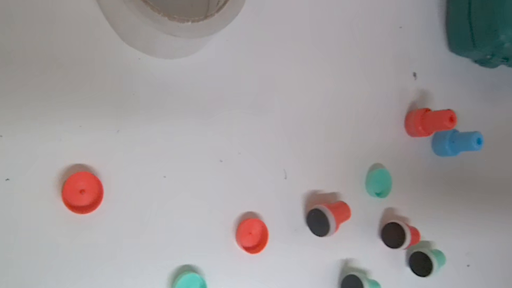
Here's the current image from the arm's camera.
Do you know how wide the small red plastic cap near [82, 188] is? Answer in cm. Answer in JSON. -> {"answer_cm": 2.6}
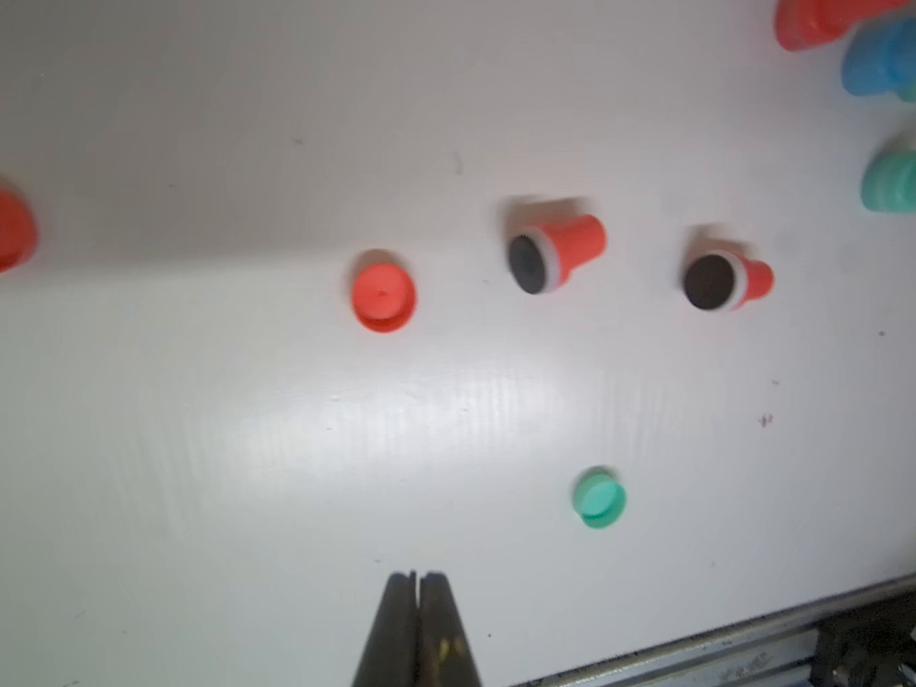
Do you know how wide the small green cap near [599, 495] is? Answer in cm. Answer in JSON. -> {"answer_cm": 2.5}
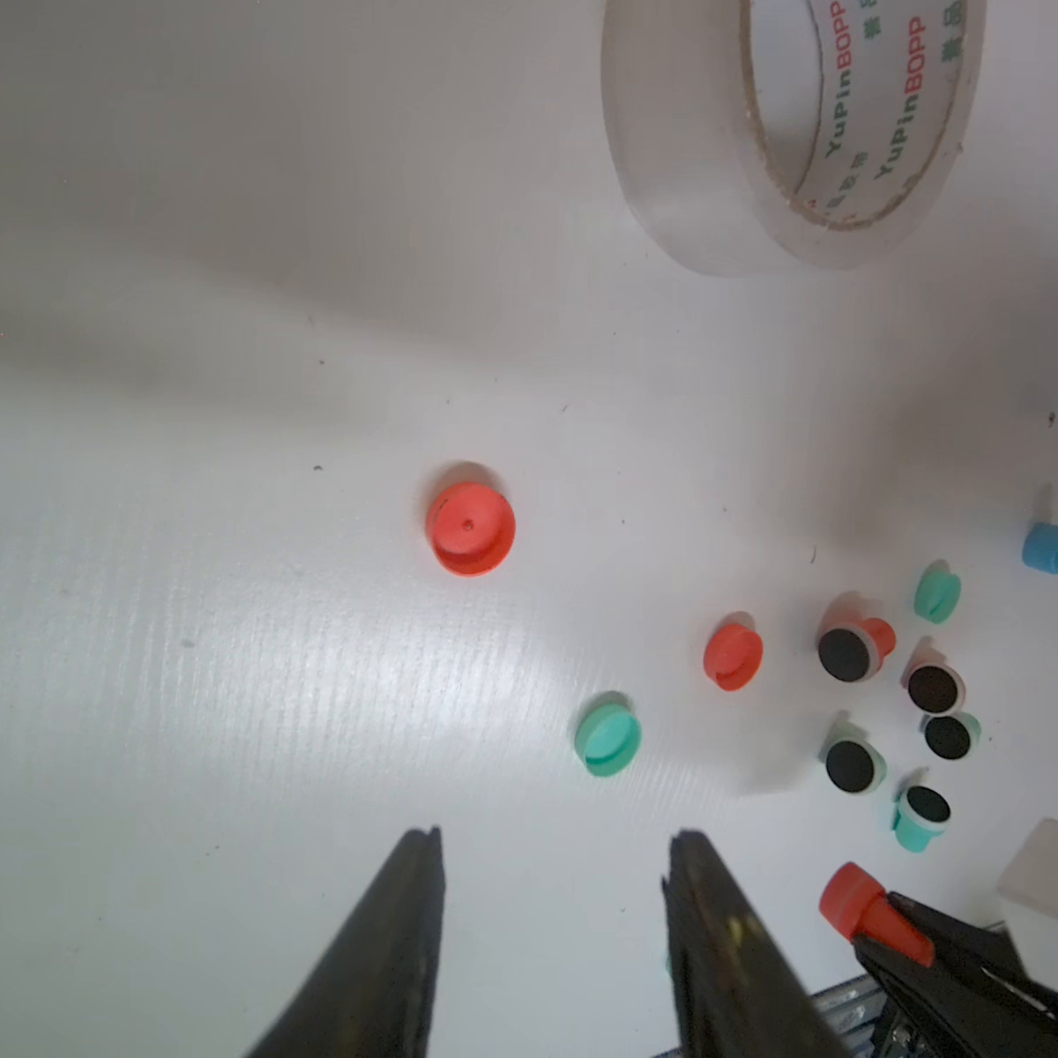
Do you know how wide the red round cap near [467, 523] is? Answer in cm. Answer in JSON. -> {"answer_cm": 2.6}
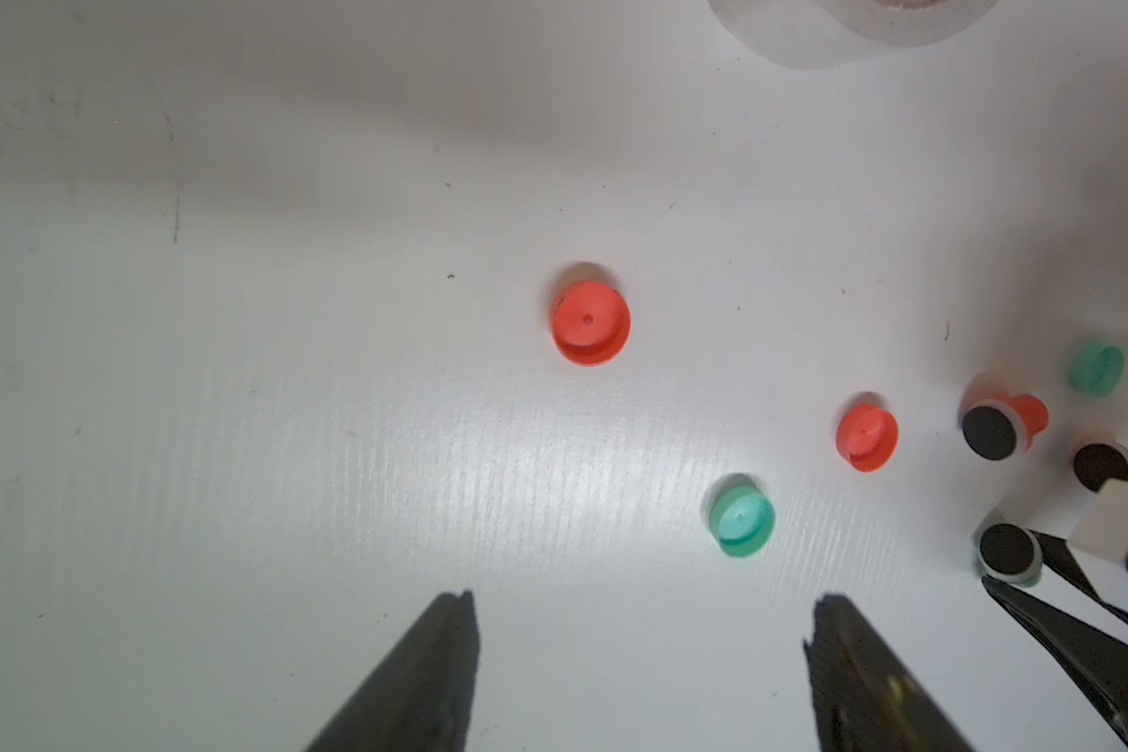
Do you know how wide the green cap near [744, 514] is? Answer in cm. Answer in JSON. -> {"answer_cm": 2.6}
